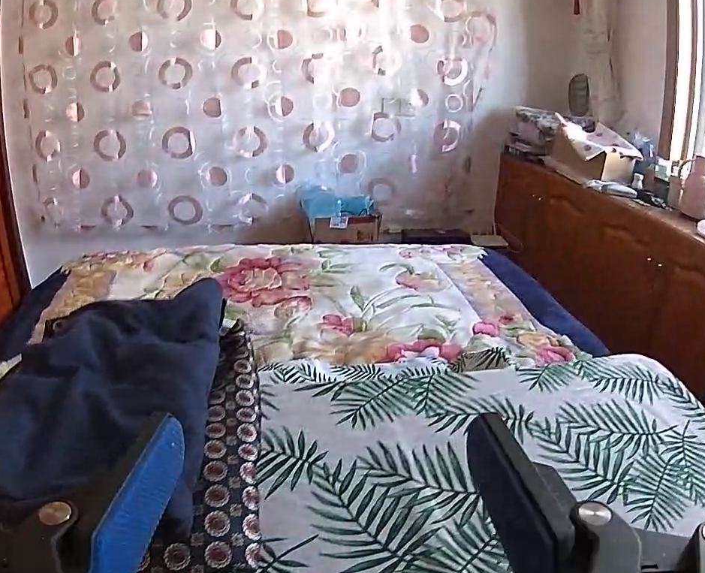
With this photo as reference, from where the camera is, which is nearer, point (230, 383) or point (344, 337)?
point (230, 383)

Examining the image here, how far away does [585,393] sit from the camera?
1.396ft

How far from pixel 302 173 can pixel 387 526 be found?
6.263 ft

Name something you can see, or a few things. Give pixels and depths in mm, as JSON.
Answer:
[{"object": "crumpled navy garment", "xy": [96, 385], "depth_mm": 288}, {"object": "palm-leaf sheet", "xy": [411, 520], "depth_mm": 292}, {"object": "cluttered wooden cabinet", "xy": [637, 250], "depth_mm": 1439}, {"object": "floral blanket", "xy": [336, 303], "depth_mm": 1176}]

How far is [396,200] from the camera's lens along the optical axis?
2191mm

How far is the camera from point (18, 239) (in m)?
1.045

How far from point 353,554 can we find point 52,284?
46.00 inches

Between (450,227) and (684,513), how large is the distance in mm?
2089

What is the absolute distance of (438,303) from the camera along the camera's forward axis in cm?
120.3

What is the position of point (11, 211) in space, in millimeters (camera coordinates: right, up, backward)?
(-922, 217, -1006)

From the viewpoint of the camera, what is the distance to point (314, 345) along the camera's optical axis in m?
0.963

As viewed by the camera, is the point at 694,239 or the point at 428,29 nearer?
the point at 694,239

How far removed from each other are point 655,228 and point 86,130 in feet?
7.455

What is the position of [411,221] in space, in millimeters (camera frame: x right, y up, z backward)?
(289, 314, -2237)

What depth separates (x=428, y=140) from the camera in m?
2.102

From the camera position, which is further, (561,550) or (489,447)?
(489,447)

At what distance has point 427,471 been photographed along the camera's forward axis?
0.336 m

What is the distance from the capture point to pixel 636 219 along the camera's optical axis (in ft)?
4.711
